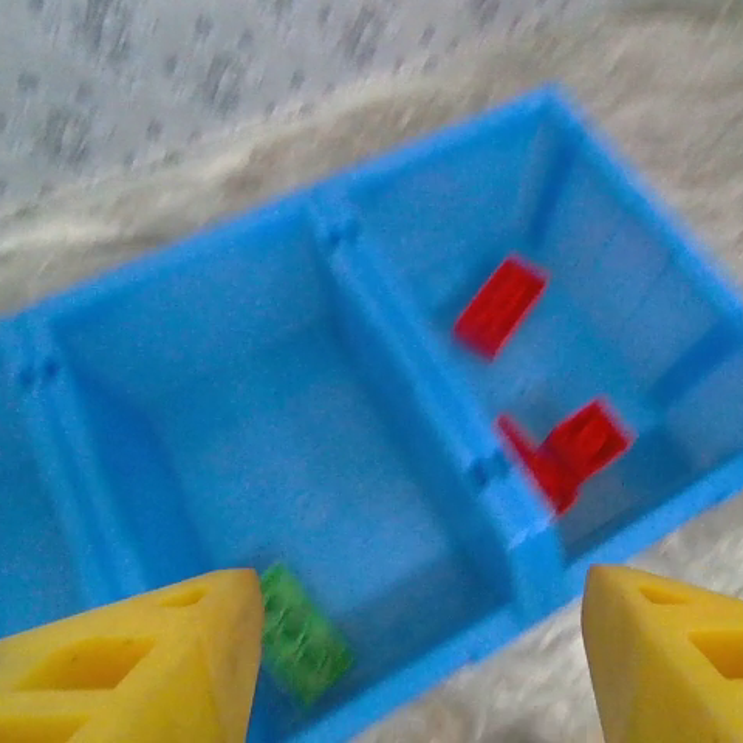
[INFO] offset from gripper axis to the green brick @ 305,653 (m): left 0.06 and down 0.19
[INFO] the studded red plastic brick @ 508,294 distance from fingertips (m): 0.32
[INFO] fingertip approach distance the green brick @ 305,653 (m): 0.15
